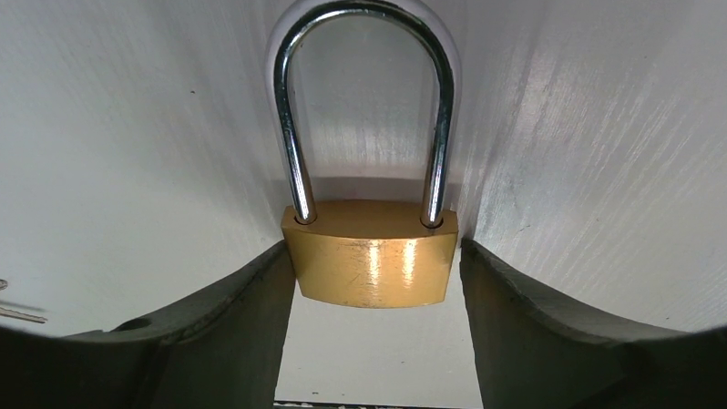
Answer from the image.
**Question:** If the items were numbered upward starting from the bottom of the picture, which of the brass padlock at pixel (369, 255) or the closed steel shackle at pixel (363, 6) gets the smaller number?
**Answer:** The brass padlock

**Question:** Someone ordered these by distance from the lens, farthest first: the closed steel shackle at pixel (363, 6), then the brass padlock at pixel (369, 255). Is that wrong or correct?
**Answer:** Wrong

